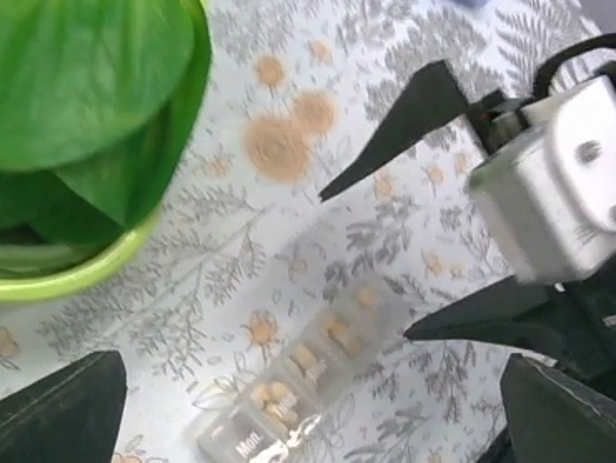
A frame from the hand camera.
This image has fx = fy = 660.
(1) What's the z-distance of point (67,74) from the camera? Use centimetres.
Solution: 24.2 cm
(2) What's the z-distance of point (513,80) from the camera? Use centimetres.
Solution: 53.9 cm
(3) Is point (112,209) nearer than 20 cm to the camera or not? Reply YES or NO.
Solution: NO
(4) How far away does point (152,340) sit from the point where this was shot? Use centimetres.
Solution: 34.4 cm
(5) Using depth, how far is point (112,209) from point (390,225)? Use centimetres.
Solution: 22.6 cm
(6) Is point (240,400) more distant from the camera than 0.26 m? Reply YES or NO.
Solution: YES
